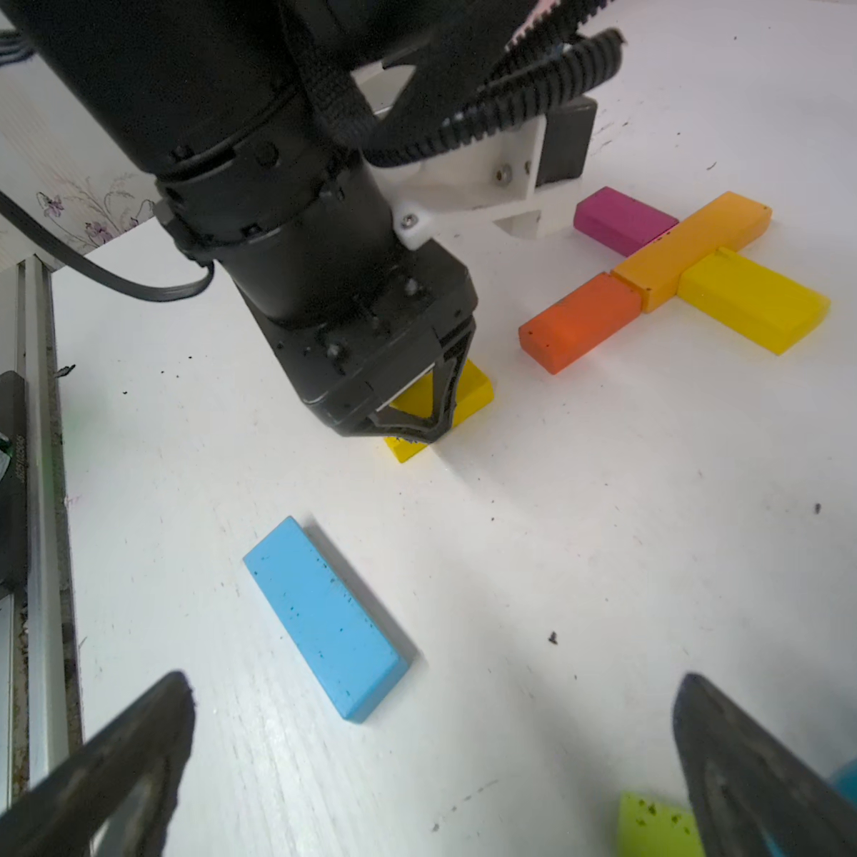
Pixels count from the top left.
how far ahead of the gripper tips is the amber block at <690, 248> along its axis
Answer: It's 21.8 centimeters.
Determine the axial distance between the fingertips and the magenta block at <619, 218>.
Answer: Roughly 25.8 centimeters.
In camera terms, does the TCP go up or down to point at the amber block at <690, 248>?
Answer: Up in the wrist-cam view.
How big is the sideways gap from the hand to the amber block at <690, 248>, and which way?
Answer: It comes to 14.7 centimeters to the right.
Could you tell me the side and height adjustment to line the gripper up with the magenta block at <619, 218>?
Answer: Shift 12.0 centimeters to the right and 6.1 centimeters up.
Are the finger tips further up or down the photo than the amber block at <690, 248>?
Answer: The finger tips are further down in the photo.
